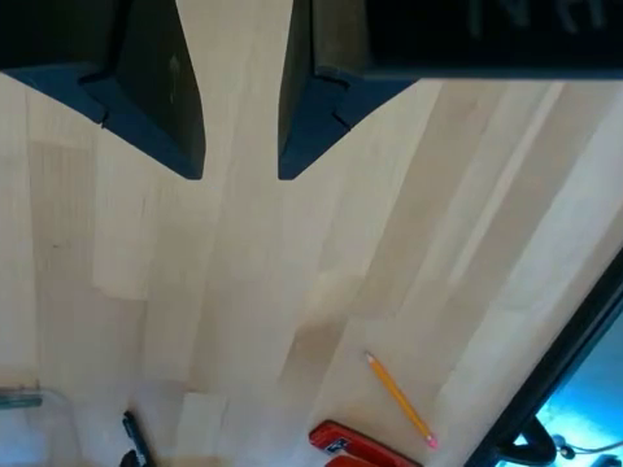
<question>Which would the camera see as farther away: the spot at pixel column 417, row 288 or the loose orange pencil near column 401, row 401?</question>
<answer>The loose orange pencil near column 401, row 401 is further.</answer>
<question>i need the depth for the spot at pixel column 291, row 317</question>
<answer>401 mm, roughly.</answer>
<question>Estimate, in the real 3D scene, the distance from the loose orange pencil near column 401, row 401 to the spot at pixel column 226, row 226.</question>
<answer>Just about 298 mm.</answer>
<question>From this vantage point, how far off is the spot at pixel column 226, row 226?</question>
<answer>Estimated at 340 mm.</answer>
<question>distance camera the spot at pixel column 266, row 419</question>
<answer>It's roughly 471 mm from the lens.</answer>
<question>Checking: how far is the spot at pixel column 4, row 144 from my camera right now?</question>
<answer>That's 276 mm.</answer>
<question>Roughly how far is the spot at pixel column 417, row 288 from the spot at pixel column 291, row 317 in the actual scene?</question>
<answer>Somewhere around 123 mm.</answer>
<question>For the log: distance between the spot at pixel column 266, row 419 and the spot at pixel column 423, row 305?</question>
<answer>Estimated: 218 mm.</answer>
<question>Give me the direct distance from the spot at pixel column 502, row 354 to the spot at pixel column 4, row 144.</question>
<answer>Looks like 510 mm.</answer>
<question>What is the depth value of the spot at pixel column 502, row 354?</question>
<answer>Close to 479 mm.</answer>
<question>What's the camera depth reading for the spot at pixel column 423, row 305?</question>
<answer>The depth is 421 mm.</answer>
